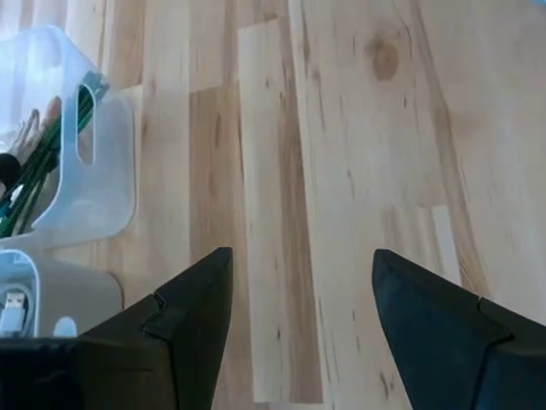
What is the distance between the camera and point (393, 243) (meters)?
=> 0.232
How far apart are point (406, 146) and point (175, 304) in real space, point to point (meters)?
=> 0.212
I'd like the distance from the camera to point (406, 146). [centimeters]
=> 24.4
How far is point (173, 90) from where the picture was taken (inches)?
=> 12.1
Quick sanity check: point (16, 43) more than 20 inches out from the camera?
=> no
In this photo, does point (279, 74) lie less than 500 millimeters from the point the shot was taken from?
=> yes
